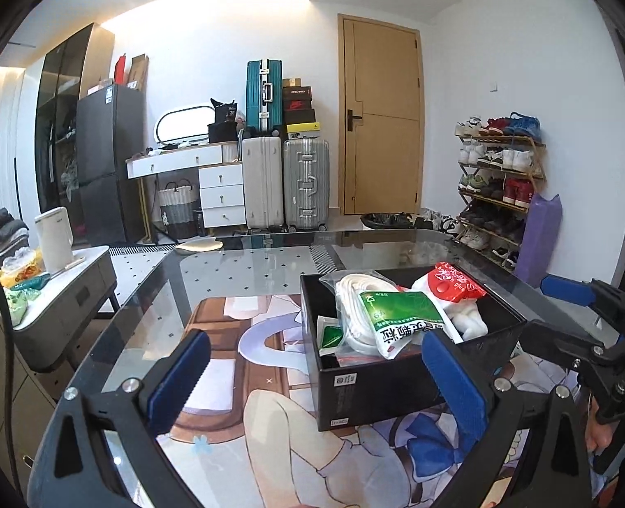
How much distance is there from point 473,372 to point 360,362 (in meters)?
0.086

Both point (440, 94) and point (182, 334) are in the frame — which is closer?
point (182, 334)

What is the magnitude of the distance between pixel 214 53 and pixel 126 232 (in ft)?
5.835

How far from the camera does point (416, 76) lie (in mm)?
1971

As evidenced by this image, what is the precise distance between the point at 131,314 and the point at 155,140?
228.5cm

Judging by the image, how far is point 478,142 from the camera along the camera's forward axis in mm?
1334

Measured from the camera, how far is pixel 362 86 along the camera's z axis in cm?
198.4

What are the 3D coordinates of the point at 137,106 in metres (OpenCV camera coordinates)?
(-1.605, -1.349, 1.590)

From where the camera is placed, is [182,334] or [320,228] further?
[320,228]

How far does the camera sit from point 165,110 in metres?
1.769

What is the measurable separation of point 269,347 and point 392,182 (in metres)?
2.490

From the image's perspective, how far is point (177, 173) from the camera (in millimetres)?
1906

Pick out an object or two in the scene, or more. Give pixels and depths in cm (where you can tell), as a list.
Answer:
- glass table [253, 267]
- shoe rack [500, 181]: 129.7 cm
- anime-print mat [245, 378]: 20.1 cm
- white plush toy [468, 317]: 19.0 cm
- black open box [384, 380]: 13.5 cm
- white kettle [53, 239]

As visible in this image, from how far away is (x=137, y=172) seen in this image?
5.207 ft

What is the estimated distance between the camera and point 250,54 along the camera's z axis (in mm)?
1711

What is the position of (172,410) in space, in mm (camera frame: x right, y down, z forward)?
(-47, 52, 62)

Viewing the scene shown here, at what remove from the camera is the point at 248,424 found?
0.156 metres

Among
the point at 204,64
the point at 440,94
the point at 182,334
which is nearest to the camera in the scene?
the point at 182,334
